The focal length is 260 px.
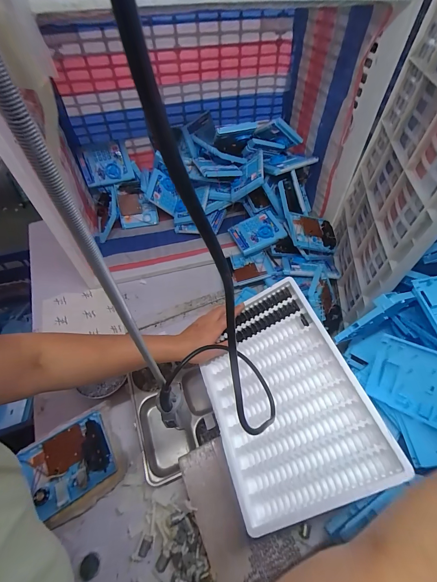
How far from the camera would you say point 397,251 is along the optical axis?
0.486 metres

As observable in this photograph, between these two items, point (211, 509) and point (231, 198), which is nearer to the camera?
point (211, 509)

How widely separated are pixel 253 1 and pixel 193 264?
62.8 cm

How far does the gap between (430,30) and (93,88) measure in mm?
845

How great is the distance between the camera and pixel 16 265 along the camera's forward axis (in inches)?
52.62

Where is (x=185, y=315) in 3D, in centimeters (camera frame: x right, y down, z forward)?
(-9.7, 7.2, 79.7)

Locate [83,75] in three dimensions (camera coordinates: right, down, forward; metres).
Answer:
(-0.385, -0.621, 0.744)

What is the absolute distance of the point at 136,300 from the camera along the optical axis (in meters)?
0.821

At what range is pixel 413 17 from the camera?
0.497 meters

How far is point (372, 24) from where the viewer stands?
0.551m

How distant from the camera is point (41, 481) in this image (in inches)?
21.24

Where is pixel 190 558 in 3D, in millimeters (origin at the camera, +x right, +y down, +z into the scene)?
(-50, 479, 496)

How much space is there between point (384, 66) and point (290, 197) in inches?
15.72

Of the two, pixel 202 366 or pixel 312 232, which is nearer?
pixel 202 366

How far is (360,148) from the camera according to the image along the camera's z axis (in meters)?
0.707

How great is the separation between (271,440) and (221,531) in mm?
199

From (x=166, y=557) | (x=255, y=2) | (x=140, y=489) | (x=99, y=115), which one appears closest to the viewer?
(x=255, y=2)

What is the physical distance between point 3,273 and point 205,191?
3.683ft

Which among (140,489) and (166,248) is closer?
(140,489)

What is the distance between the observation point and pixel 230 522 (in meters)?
0.496

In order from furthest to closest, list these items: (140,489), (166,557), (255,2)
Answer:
1. (140,489)
2. (166,557)
3. (255,2)

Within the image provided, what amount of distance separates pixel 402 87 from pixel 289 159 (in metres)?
0.355

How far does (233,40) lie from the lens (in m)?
0.774
